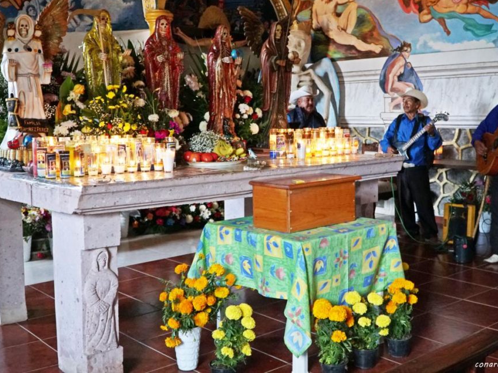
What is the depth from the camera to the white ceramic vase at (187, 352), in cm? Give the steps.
Edge pixels: (188, 330), (184, 371)
Real span across the line of sight ≈ 26.6 cm
Span in the image = sqrt((188 - 184)^2 + (371 - 330)^2) = 41 px
Focal length ≈ 640 px
Depth = focal length * real span / span in the image = 640 * 26.6 / 41 = 415.2 cm
